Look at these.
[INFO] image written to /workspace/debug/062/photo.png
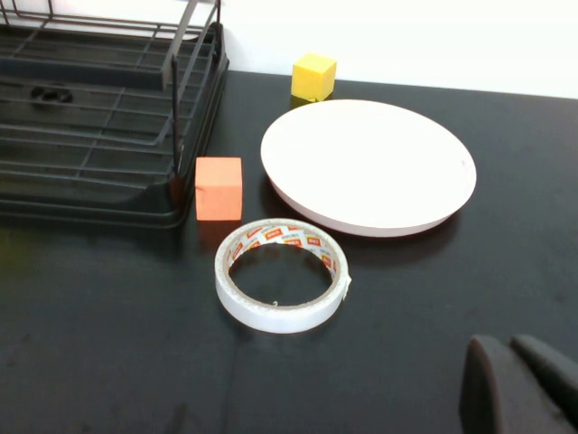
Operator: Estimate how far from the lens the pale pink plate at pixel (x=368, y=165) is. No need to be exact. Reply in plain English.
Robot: The range from the camera to the pale pink plate at pixel (x=368, y=165) is 522 mm.
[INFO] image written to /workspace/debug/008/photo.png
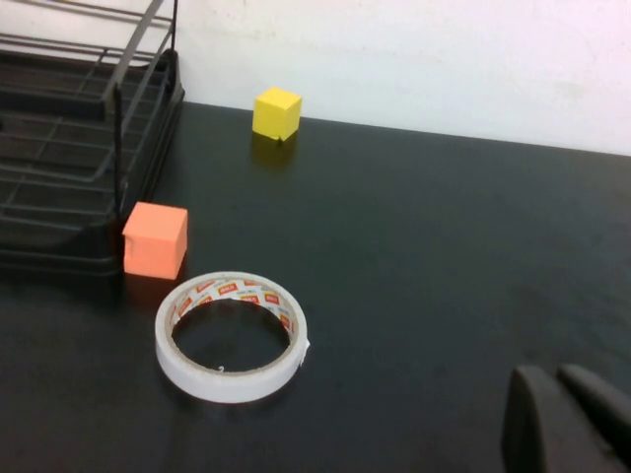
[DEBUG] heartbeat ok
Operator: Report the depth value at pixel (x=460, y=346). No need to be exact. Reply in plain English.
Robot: In this image, the depth of pixel (x=460, y=346) is roughly 425 mm.
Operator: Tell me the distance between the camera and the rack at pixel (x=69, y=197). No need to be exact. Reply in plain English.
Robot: The camera's distance to the rack at pixel (x=69, y=197) comes out to 449 mm.
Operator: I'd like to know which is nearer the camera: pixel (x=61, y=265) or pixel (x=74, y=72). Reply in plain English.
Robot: Depth-wise, of pixel (x=61, y=265) and pixel (x=74, y=72), the nearer is pixel (x=61, y=265).
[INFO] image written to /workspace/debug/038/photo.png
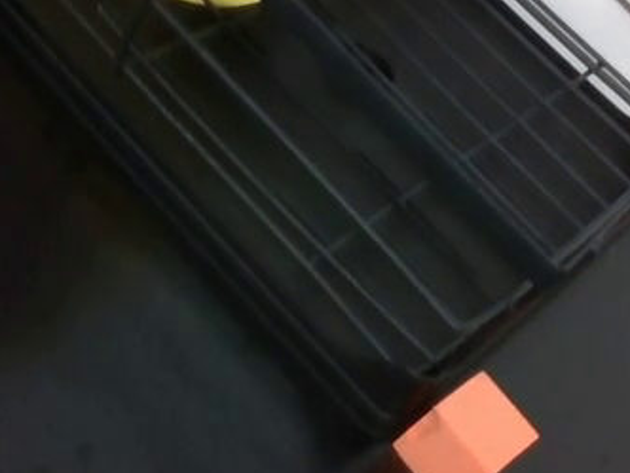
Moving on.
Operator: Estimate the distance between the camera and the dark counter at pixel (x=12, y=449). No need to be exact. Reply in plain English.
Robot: Measured from the camera, the dark counter at pixel (x=12, y=449) is 409 mm away.
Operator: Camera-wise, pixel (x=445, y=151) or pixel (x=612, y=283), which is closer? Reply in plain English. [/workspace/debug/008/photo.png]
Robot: The nearer to the camera, of pixel (x=445, y=151) and pixel (x=612, y=283), is pixel (x=612, y=283).
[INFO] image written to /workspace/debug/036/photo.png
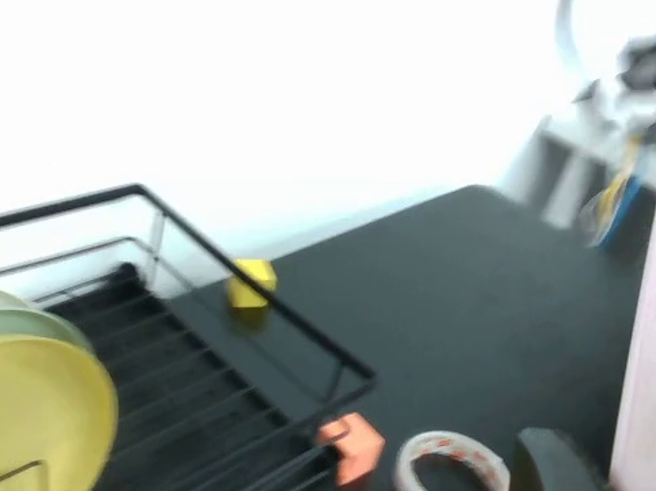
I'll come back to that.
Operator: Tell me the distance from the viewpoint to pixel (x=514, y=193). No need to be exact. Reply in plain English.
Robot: Pixel (x=514, y=193) has a depth from the camera of 1329 mm.
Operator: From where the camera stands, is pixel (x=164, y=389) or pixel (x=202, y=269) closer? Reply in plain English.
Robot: Checking pixel (x=164, y=389) against pixel (x=202, y=269), the one with less depth is pixel (x=164, y=389).
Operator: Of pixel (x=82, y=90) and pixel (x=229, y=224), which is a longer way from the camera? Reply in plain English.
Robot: Between pixel (x=82, y=90) and pixel (x=229, y=224), the more distant from the lens is pixel (x=229, y=224).
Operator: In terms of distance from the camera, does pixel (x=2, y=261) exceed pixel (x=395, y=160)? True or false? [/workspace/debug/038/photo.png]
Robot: False.
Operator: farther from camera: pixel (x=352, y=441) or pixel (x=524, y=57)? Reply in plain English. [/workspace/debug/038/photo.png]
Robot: For pixel (x=352, y=441) versus pixel (x=524, y=57), the deeper object is pixel (x=524, y=57).
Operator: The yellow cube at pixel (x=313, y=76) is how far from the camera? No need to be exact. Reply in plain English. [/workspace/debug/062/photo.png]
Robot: Relative to the camera, the yellow cube at pixel (x=313, y=76) sits at a depth of 592 mm.
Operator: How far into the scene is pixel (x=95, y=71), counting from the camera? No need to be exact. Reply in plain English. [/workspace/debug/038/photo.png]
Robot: The picture puts pixel (x=95, y=71) at a depth of 520 mm.
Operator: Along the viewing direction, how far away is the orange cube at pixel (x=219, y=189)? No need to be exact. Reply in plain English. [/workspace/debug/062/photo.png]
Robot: Along the camera's viewing axis, the orange cube at pixel (x=219, y=189) is 423 mm out.
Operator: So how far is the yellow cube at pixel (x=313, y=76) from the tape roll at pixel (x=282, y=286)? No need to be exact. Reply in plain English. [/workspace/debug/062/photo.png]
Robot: The actual distance between the yellow cube at pixel (x=313, y=76) and the tape roll at pixel (x=282, y=286) is close to 285 mm.
